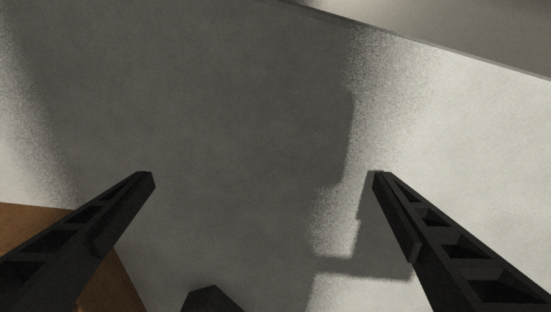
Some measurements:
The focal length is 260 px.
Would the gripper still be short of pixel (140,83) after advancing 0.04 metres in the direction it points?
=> no
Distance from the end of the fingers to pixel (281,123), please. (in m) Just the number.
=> 0.026
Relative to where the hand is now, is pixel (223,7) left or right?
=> left
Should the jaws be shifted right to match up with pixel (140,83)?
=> no
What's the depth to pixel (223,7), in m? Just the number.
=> 0.095
